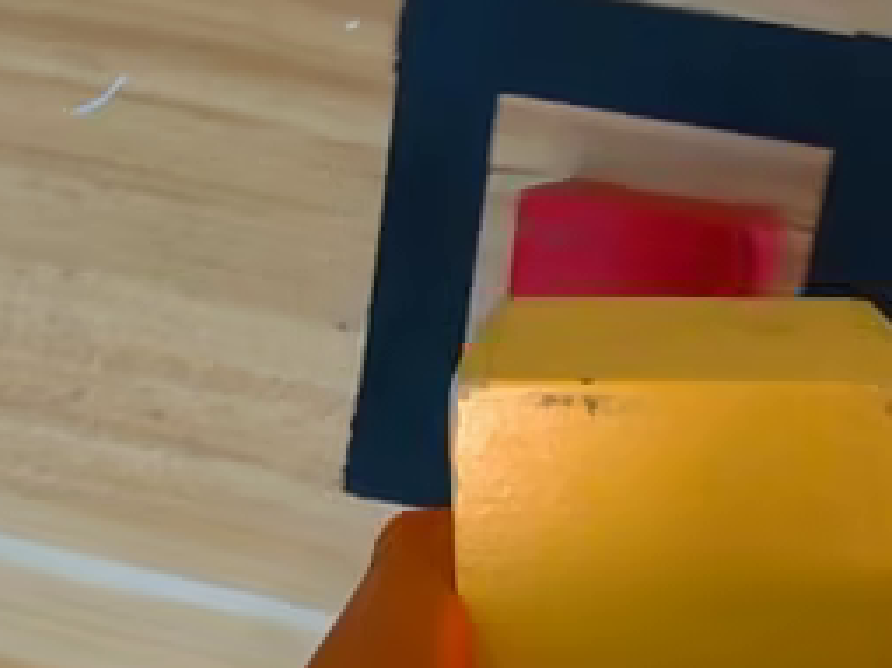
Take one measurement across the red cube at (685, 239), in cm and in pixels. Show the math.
True span: about 5.0 cm
Edges: (512, 239), (785, 239)
Span in the image = 785 - 512 = 273 px
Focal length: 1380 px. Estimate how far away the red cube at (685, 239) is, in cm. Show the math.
Depth = focal length * true span / span in the image = 1380 * 5.0 / 273 = 25.3 cm
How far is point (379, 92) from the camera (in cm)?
25.7
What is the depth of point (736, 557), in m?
0.124
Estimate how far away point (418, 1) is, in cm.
25.2
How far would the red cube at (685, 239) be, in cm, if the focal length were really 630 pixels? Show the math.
Depth = focal length * true span / span in the image = 630 * 5.0 / 273 = 11.5 cm
